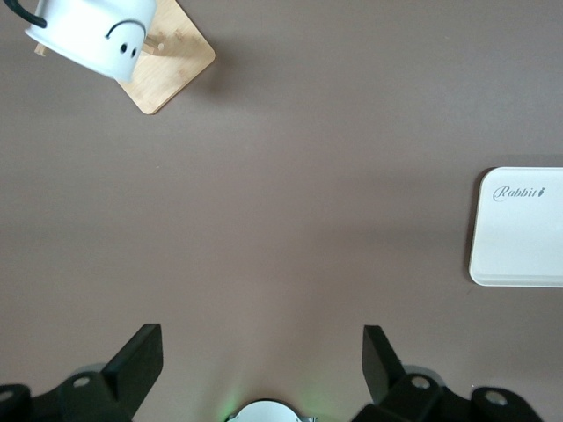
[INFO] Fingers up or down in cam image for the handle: up
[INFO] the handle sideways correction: 19.9 centimetres left
